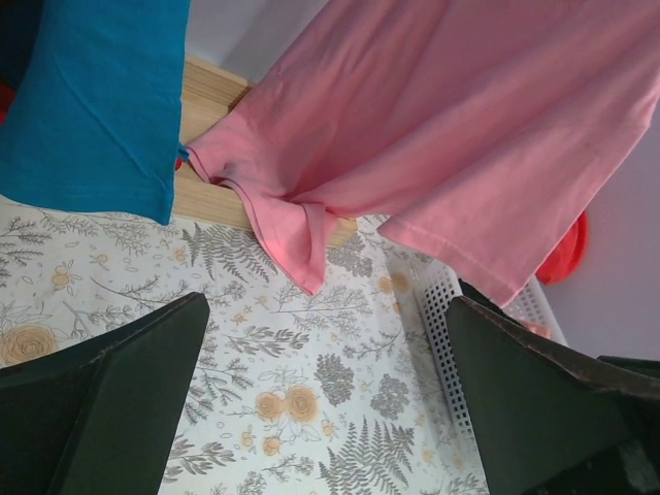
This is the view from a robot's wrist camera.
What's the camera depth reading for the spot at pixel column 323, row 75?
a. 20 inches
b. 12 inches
a
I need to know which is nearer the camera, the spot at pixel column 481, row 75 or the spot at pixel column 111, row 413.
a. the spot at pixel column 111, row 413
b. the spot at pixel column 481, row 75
a
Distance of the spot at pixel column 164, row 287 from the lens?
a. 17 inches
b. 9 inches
a
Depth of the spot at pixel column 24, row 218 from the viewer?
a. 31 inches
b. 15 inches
b
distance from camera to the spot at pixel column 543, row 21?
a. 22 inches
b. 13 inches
b
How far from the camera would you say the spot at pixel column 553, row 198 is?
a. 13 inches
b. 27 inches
a
